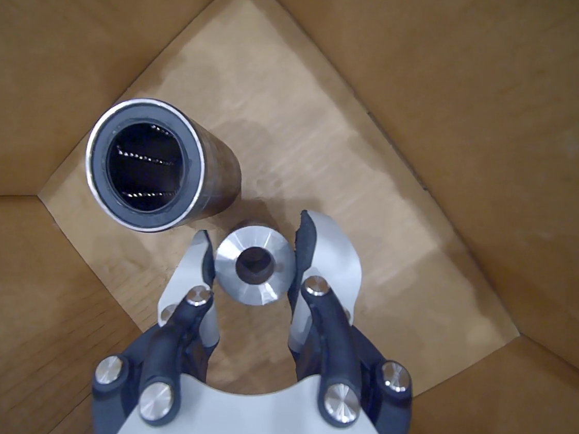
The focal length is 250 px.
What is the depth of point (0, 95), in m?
0.10
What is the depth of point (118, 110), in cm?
8.7
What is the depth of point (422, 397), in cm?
15.4
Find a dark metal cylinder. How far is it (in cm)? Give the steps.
Location: (132, 183)
Endpoints: (120, 223), (194, 121)
Size in pixels = √((194 − 120)² + (223 − 121)²) = 126 px
Physical size ≈ 4.8 cm
Depth = focal length × physical size ÷ size in pixels = 250 × 4.8 ÷ 126 = 9.5 cm
